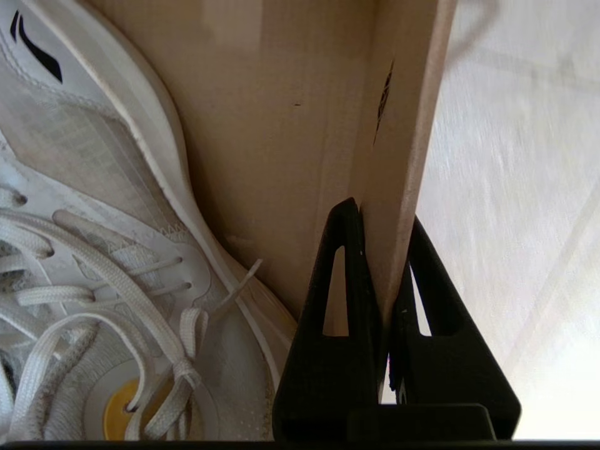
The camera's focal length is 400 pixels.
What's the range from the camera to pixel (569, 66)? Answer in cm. 22.8 centimeters
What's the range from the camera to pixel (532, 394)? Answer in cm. 31.6 centimeters
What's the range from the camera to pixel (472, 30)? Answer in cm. 22.1 centimeters
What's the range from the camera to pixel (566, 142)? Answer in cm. 24.6 centimeters
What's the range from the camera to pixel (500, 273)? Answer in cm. 27.9 centimeters
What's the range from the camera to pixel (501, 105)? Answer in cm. 23.8 centimeters
